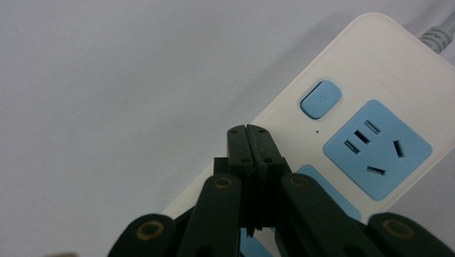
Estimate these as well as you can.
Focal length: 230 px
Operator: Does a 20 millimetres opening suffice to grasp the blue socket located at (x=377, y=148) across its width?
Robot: No
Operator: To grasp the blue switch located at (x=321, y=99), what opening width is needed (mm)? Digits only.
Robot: 12
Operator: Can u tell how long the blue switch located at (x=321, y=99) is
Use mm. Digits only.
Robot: 19
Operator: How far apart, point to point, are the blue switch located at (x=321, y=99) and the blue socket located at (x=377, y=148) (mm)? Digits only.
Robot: 33
